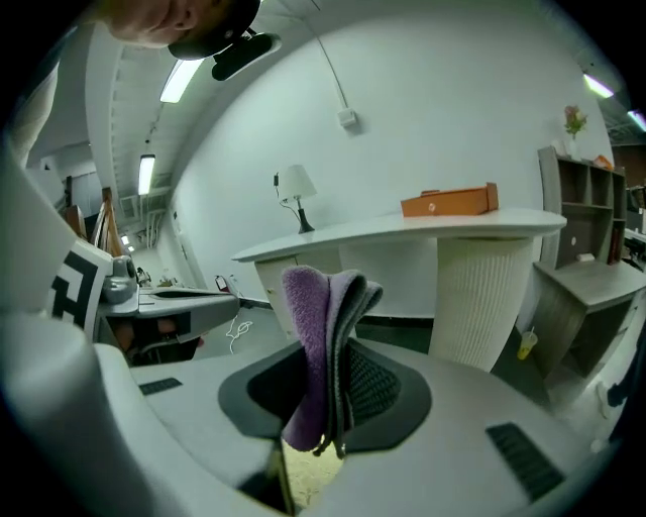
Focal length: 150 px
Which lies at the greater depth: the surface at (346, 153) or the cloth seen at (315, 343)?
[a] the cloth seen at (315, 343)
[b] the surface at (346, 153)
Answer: b
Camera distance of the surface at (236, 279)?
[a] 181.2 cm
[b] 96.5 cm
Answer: a
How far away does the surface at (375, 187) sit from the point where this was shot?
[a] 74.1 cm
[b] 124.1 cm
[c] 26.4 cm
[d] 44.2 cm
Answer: a
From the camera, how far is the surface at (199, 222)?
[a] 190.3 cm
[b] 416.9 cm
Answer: a
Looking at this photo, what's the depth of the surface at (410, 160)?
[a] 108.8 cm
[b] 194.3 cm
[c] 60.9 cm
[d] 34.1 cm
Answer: c
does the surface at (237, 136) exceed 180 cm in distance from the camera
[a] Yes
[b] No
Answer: b
